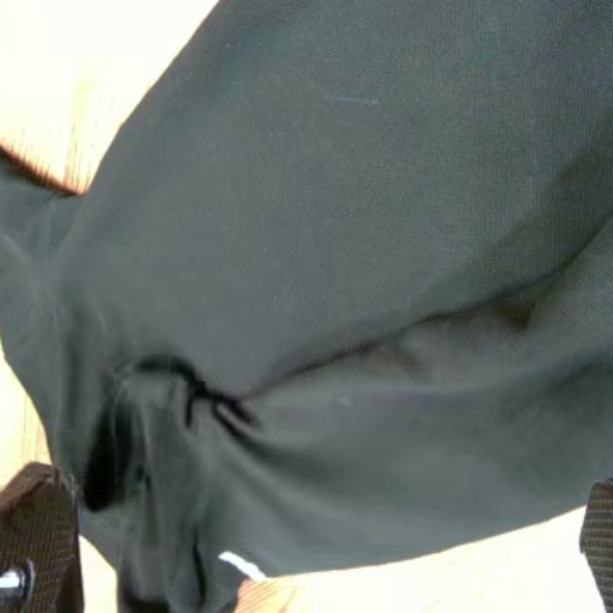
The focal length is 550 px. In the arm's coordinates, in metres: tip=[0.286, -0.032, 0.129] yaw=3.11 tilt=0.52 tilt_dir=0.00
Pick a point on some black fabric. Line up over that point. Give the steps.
Black fabric: at (452, 264)
Going straight down, the gripper lands at: (517, 259)
Gap right in the image ≈ -0.025 m
Gap up in the image ≈ -0.007 m
Image right, in the arm's axes = (cos(yaw), sin(yaw)) = (cos(3.11), sin(3.11)) = (-1.000, 0.032)
Image up, in the arm's axes = (-sin(yaw), cos(yaw)) = (-0.032, -1.000)
Move = gap right × image right + gap up × image up = -0.025 × (-1.000, 0.032) + (-0.007) × (-0.032, -1.000) = (0.025, 0.006) m
New position = tip + move = (0.286, -0.032) + (0.025, 0.006) = (0.311, -0.026) m
Length of the move = √(0.025² + 0.006²) = 0.026 m
Lined up to begin with (within 0.02 m)? 0.026 ≥ 0.02, so no
